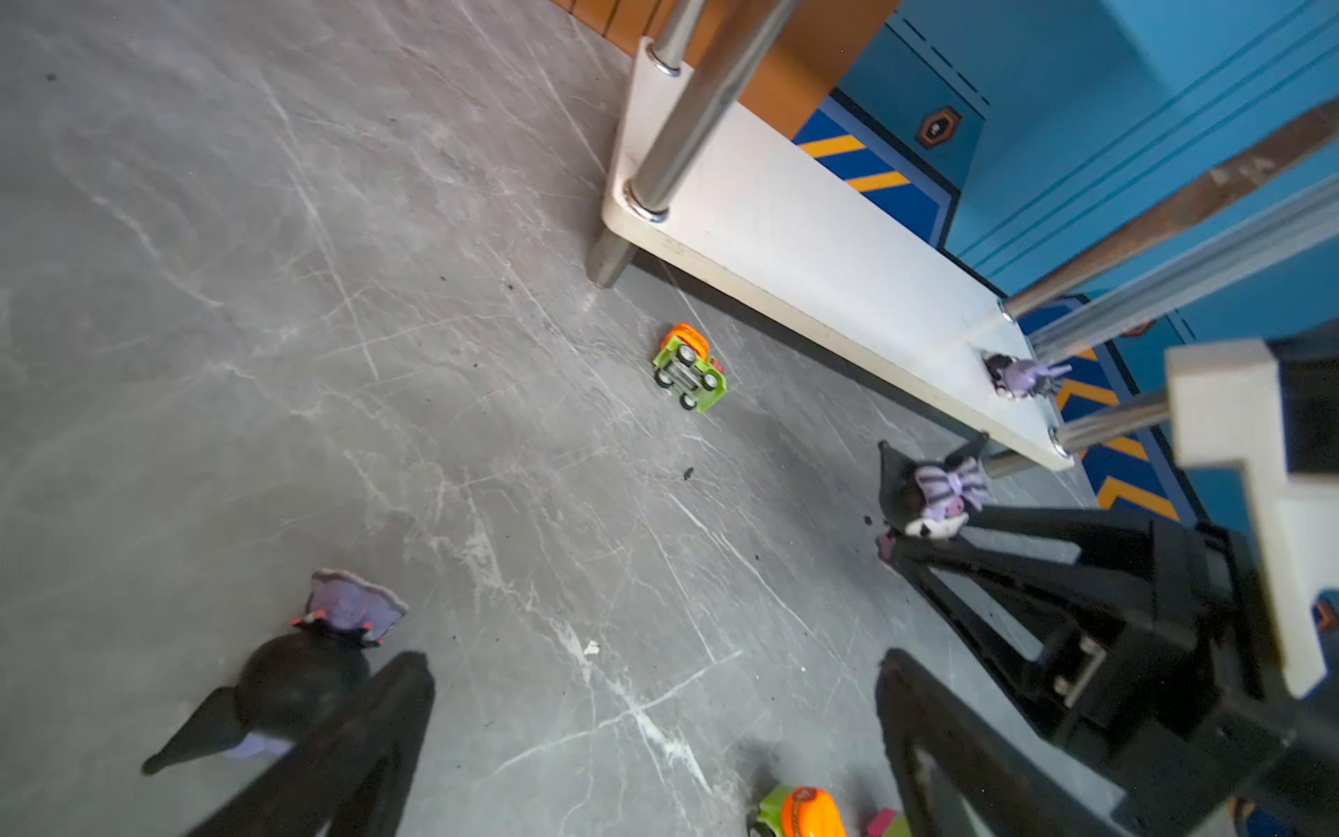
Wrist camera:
Would you mind estimating how wide the green-and-orange toy car at 690,373 is? A rough figure will do. Reply in plain English.
Answer:
The green-and-orange toy car at 690,373 has a width of 0.03 metres.
depth of the green-and-orange toy car at 690,373
A rough figure will do. Reply in plain English.
Answer:
In camera coordinates, the green-and-orange toy car at 690,373 has a depth of 0.30 metres.
Longest side of the green-and-orange toy car at 690,373 — how long? A rough figure will do. Reply in plain English.
Answer:
From one end to the other, the green-and-orange toy car at 690,373 is roughly 0.05 metres.
